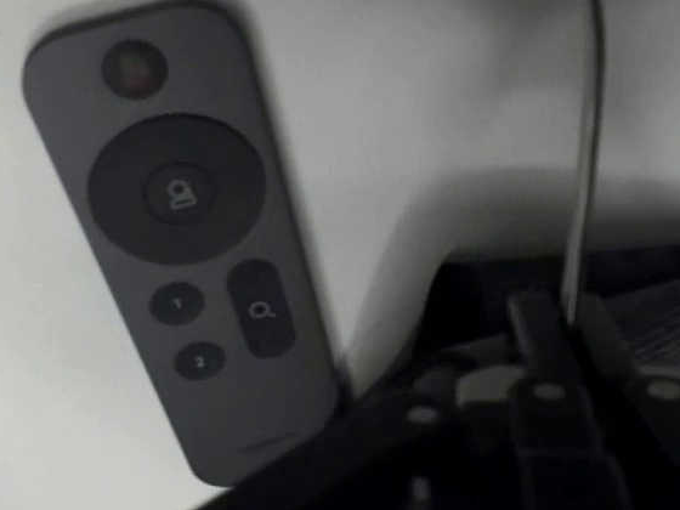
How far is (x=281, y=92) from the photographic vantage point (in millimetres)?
202

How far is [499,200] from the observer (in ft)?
0.763

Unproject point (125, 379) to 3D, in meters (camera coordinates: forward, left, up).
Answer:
(0.239, 0.056, -0.033)

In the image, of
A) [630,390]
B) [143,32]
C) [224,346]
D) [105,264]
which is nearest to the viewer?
[630,390]

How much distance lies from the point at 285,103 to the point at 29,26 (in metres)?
0.055

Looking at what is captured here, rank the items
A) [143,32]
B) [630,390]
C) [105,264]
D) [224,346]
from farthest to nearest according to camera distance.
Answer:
[224,346], [105,264], [143,32], [630,390]

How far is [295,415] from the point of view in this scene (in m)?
0.250

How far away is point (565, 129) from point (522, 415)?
4.80 inches

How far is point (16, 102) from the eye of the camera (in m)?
0.191

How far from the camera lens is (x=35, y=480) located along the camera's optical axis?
251mm

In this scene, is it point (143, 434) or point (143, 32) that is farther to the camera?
point (143, 434)

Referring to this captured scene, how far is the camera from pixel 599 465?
101 millimetres

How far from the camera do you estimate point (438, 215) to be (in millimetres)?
231

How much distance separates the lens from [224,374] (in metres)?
0.236

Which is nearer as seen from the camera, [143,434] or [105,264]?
[105,264]

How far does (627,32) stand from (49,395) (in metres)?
0.172

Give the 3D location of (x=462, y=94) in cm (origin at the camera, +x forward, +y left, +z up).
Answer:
(21.2, -2.9, 3.9)

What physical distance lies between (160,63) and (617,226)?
133 millimetres

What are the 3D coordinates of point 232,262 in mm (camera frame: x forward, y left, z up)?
(217, 26, -2)

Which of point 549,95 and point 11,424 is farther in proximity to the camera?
point 11,424

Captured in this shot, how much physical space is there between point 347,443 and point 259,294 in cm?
11.4

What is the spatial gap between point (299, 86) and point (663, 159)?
0.339ft

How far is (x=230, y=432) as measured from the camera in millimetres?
248
